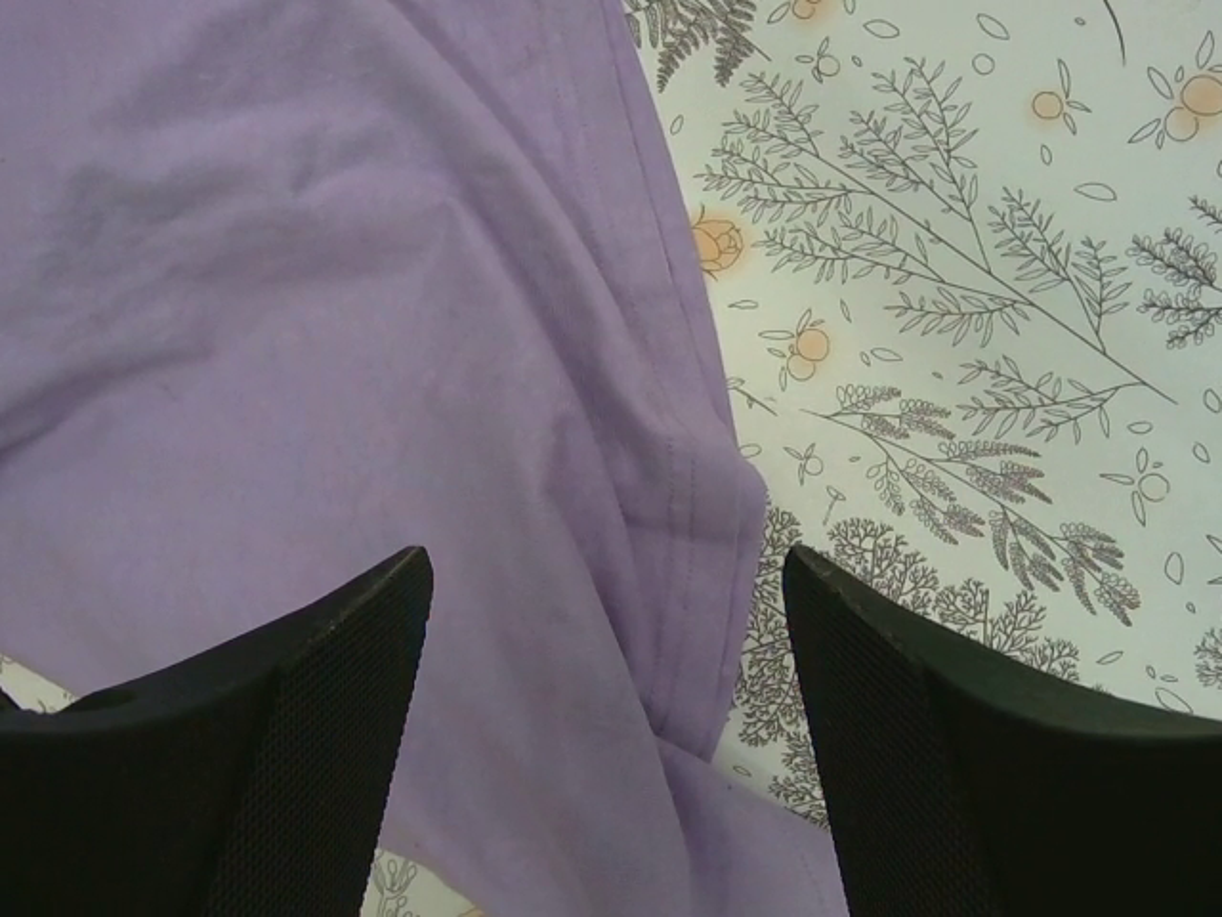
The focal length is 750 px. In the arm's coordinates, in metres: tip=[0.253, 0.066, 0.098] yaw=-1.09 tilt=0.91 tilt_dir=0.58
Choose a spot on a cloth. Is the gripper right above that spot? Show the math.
Cloth: pixel (350, 277)
Where the gripper would land: (638, 538)
Error right in the picture: about -0.097 m
Error up in the picture: about 0.084 m
Picture right, in the arm's axes = (cos(yaw), sin(yaw)) = (cos(-1.09), sin(-1.09)) = (0.462, -0.887)
Picture up, in the arm's axes = (-sin(yaw), cos(yaw)) = (0.887, 0.462)
Move = error right * picture right + error up * picture up = -0.097 * (0.462, -0.887) + 0.084 * (0.887, 0.462) = (0.030, 0.125) m
Target = tip + move = (0.253, 0.066) + (0.030, 0.125) = (0.283, 0.191) m
Length of the move = sqrt(0.030^2 + 0.125^2) = 0.129 m
Lined up (within 0.02 m)? 0.129 >= 0.02, so no
